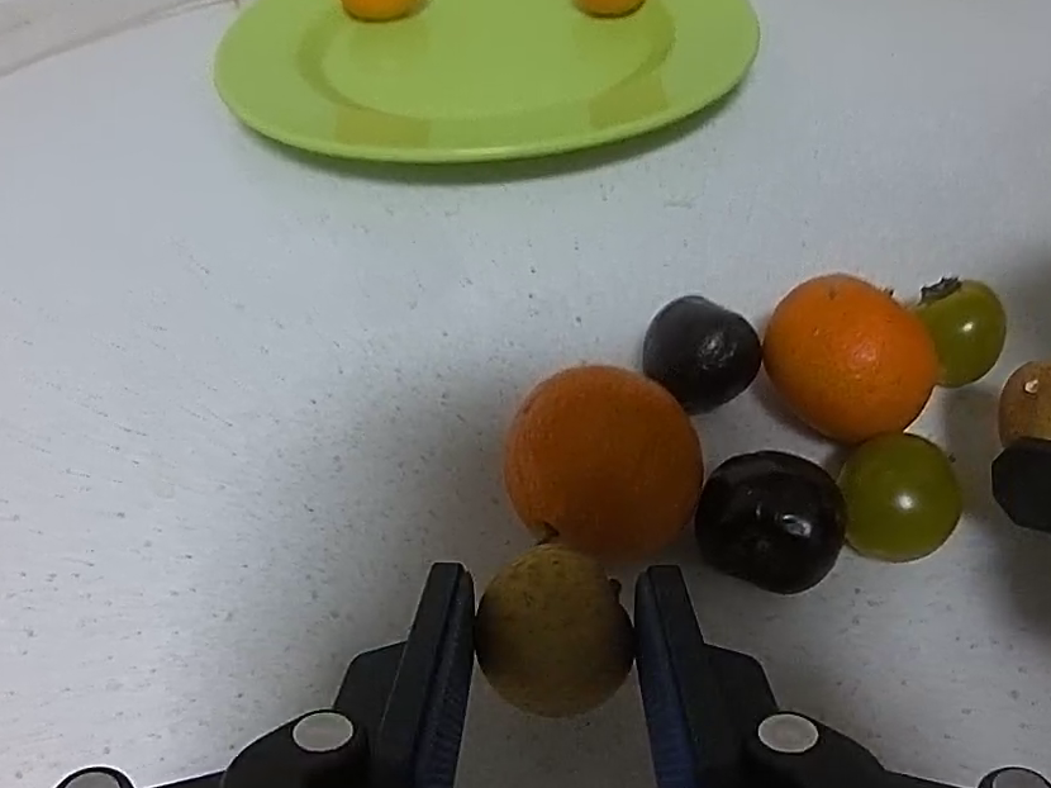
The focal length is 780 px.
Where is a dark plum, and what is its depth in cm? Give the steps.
Location: (769, 522)
Edges: (749, 583), (795, 455)
Apparent size = √((795 − 749)² + (583 − 455)²) = 136 px
Actual size ≈ 2.7 cm
Depth = focal length × actual size ÷ apparent size = 780 × 2.7 ÷ 136 = 15.5 cm
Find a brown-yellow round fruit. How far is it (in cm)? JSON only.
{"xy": [553, 646], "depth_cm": 10.9}
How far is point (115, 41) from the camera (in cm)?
33.9
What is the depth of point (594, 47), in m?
0.288
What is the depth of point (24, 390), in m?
0.192
